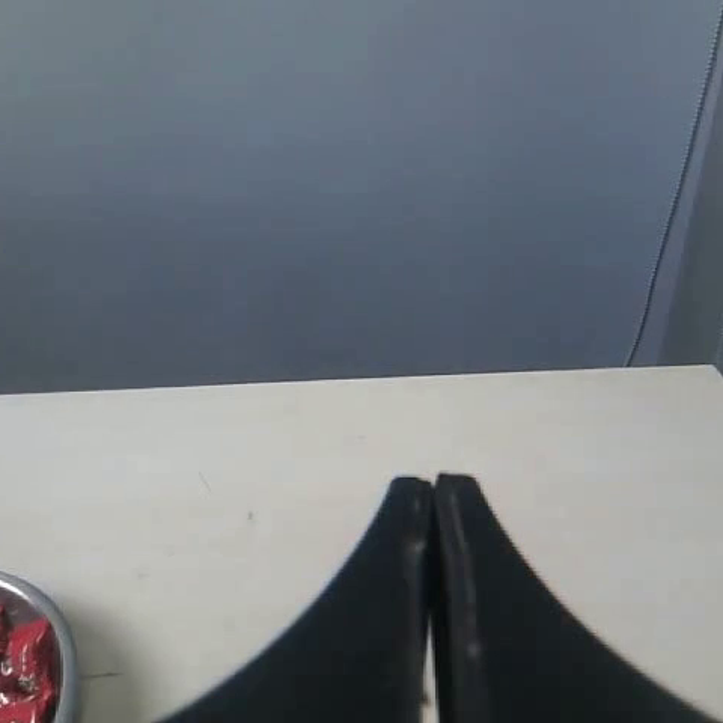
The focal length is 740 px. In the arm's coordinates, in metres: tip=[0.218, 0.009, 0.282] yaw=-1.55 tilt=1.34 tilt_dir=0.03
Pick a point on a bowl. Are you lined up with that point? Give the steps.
Bowl: pixel (26, 603)
Spot straight below the gripper: below the image
Gap right in the image ≈ -0.236 m
Gap up in the image ≈ 0.195 m
Image right, in the arm's axes = (cos(yaw), sin(yaw)) = (cos(-1.55), sin(-1.55)) = (0.021, -1.000)
Image up, in the arm's axes = (-sin(yaw), cos(yaw)) = (1.000, 0.021)
Move = gap right × image right + gap up × image up = -0.236 × (0.021, -1.000) + 0.195 × (1.000, 0.021) = (0.190, 0.240) m
New position = tip + move = (0.218, 0.009) + (0.190, 0.240) = (0.408, 0.249) m
Distance to move = √(0.190² + 0.240²) = 0.306 m
Lined up (within 0.02 m)? 0.306 ≥ 0.02, so no
